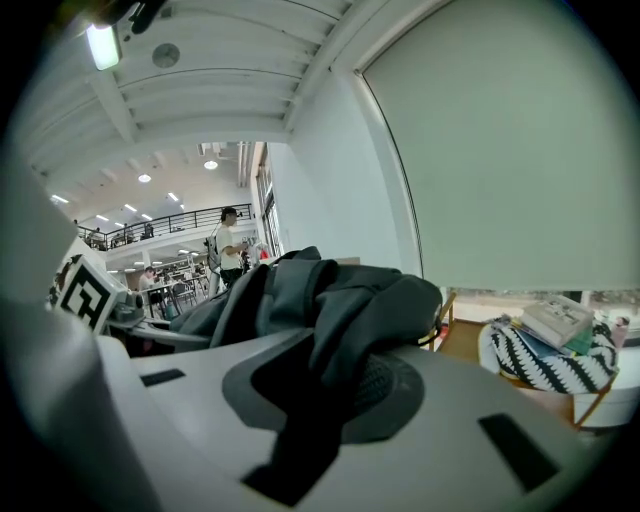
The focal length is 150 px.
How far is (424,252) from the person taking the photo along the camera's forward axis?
0.87 m

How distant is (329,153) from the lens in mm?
1160

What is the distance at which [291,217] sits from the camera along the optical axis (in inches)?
87.29

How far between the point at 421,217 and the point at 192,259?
7.33 m

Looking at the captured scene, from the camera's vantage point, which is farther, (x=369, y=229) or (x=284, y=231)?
(x=284, y=231)

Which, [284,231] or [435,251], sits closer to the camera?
[435,251]

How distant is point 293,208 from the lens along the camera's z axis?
208.1cm

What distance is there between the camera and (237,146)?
4.35 metres

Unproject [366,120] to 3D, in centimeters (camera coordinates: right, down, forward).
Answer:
(27.7, -87.6, 76.7)

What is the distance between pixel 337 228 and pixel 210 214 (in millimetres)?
6521

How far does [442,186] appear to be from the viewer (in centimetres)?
68.1

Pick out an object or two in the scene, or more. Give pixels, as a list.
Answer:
- dark backpack (350,295)

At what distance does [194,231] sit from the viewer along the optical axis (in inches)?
200.10

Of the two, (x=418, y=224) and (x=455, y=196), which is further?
(x=418, y=224)

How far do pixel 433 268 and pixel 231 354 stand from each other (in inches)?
41.86

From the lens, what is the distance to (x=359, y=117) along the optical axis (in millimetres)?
793

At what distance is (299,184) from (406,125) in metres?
1.35

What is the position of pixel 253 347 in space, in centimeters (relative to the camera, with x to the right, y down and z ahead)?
(-4.0, 5.3, 7.4)
